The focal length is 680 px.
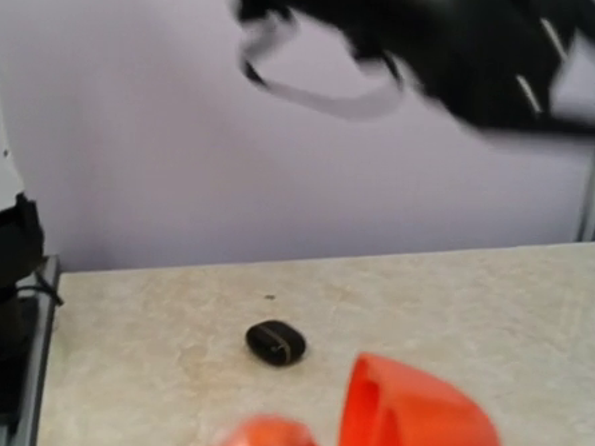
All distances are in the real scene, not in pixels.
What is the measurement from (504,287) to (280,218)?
281mm

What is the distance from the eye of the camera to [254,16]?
0.322m

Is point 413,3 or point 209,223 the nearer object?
point 413,3

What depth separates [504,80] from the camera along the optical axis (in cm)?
24.4

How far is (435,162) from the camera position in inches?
34.11

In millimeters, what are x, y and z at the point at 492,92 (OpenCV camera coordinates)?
(72, -48, 246)

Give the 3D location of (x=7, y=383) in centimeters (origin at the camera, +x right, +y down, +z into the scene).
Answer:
(-23.9, 13.3, 52.4)

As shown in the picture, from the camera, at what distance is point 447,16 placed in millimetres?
261

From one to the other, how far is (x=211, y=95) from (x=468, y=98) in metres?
0.548

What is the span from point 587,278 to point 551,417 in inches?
12.15

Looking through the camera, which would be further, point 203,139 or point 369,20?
point 203,139

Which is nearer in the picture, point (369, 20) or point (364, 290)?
point (369, 20)

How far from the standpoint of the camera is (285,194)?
831 mm

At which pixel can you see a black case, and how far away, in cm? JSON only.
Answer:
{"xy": [276, 342], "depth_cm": 59.9}

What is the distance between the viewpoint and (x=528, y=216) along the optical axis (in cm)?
93.9

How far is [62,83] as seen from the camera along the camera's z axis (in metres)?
0.716

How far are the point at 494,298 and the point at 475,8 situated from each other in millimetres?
552

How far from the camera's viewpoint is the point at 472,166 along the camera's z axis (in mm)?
883
